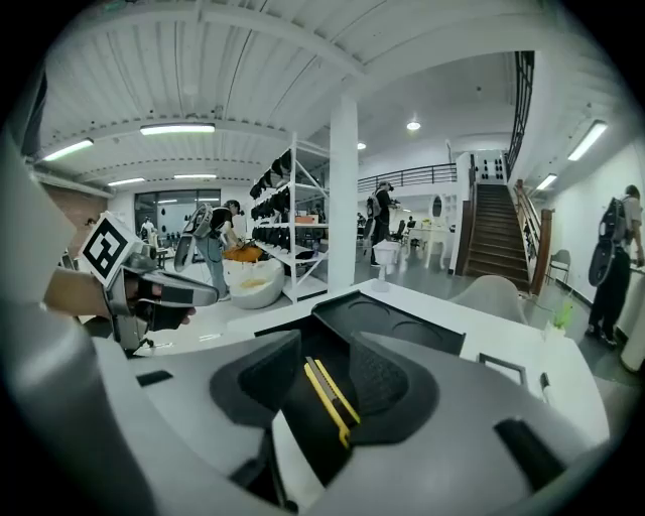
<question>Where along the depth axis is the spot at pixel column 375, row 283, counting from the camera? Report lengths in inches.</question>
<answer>approximately 22.7 inches</answer>
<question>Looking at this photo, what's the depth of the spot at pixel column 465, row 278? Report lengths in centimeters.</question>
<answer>approximately 203.9 centimeters</answer>
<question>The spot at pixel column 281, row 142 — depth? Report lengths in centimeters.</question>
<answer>approximately 271.9 centimeters</answer>
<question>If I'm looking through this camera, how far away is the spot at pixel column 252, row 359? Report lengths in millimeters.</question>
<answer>approximately 63 millimeters</answer>
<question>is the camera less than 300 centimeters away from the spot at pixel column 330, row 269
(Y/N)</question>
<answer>Y</answer>
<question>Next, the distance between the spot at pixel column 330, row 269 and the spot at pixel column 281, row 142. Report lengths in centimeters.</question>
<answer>approximately 291.7 centimeters</answer>
